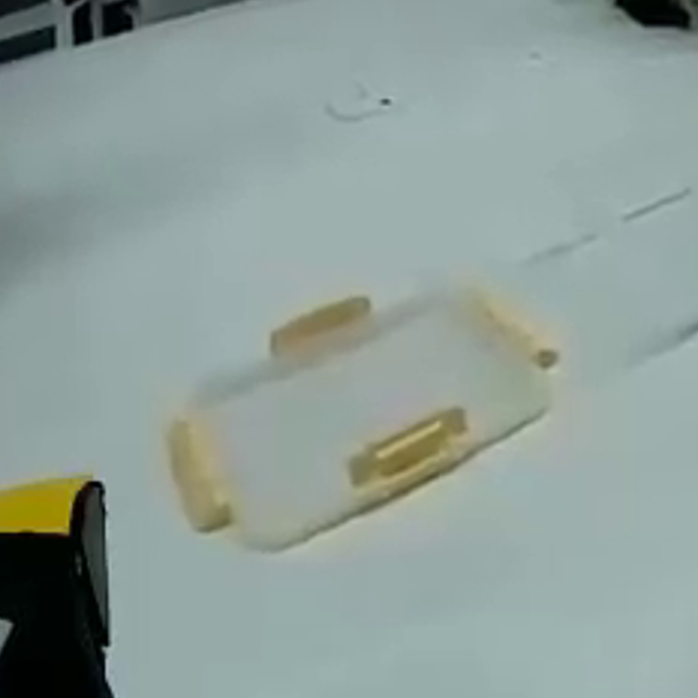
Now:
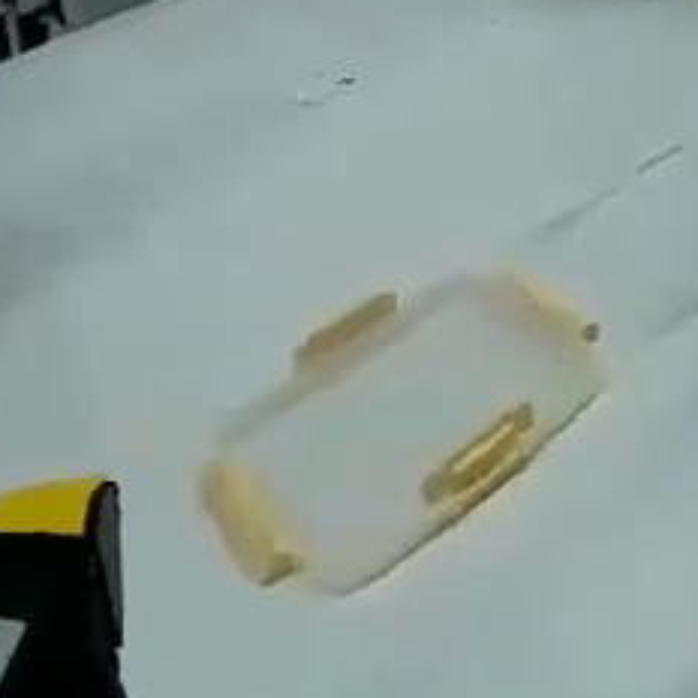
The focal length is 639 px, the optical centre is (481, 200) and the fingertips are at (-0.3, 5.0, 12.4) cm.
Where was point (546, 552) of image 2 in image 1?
[455, 545]
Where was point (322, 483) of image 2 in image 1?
[271, 453]
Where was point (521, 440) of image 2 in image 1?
[454, 441]
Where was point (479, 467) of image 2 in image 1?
[406, 457]
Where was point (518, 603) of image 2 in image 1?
[418, 586]
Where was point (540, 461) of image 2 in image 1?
[471, 464]
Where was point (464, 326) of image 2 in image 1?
[435, 337]
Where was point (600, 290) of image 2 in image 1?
[572, 319]
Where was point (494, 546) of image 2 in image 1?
[418, 532]
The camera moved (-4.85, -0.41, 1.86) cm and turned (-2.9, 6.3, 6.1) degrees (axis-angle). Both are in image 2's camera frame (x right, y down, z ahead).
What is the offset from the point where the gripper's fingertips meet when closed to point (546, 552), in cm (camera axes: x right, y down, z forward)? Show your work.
In image 1: (455, 545)
Lens distortion: significant, but it mostly cancels in the depth
Without the rotation = (455, 545) rotated by (2.9, -6.3, -6.1) degrees = (420, 511)
Shift in x = 420 - 546 = -126 px
Pixels from centre = 420 - 481 = -61 px
Depth = (focal length * move right - pixels from centre * move ahead) / shift = (639 * (-4.85) - (-61) * 1.86) / (-126) = (-3099.15 - (-113.46)) / (-126) = -2985.69 / (-126) = 23.7 cm
Right of the camera ~ 2.7 cm
Down from the camera ~ 14.7 cm
Offset = (right, down, depth) - fingertips = (2.7, 14.7, 23.7) - (-0.3, 5.0, 12.4) = (3.0, 9.7, 11.3) cm
Between the fingers? no
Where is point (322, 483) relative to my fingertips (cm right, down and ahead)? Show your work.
In image 1: (271, 453)
Lens distortion: significant, but it mostly cancels in the depth
Without the rotation = (271, 453) rotated by (2.9, -6.3, -6.1) degrees = (223, 451)
Shift in x = 223 - 322 = -99 px
Pixels from centre = 223 - 481 = -258 px
Depth = (focal length * move right - pixels from centre * move ahead) / shift = (639 * (-4.85) - (-258) * 1.86) / (-99) = (-3099.15 - (-479.88)) / (-99) = -2619.27 / (-99) = 26.5 cm
Right of the camera ~ -7.3 cm
Down from the camera ~ 12.9 cm
Offset = (right, down, depth) - fingertips = (-7.3, 12.9, 26.5) - (-0.3, 5.0, 12.4) = (-7.0, 7.9, 14.1) cm
Between the fingers? no
